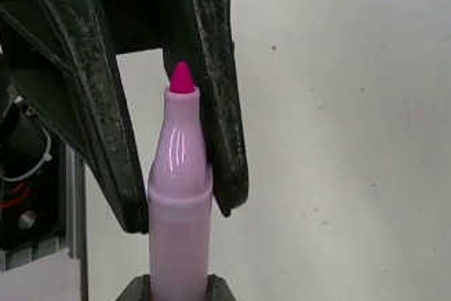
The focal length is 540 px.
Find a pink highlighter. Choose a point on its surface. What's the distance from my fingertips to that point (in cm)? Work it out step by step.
Where the fingertips would meet: at (181, 288), depth ≈ 14.9 cm
Pink highlighter: at (181, 178), depth ≈ 11.4 cm
Forward = object depth − fingertip depth = 11.4 − 14.9 = -3.5 cm
Right of the fingertips ≈ 0.1 cm
Down from the fingertips ≈ -2.7 cm
Total distance = √(forward² + right² + down²) = √((-3.5)² + 0.1² + (-2.7)²) = 4.4 cm
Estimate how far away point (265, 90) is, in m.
0.488
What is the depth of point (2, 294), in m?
0.491
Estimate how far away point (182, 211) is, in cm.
11.7
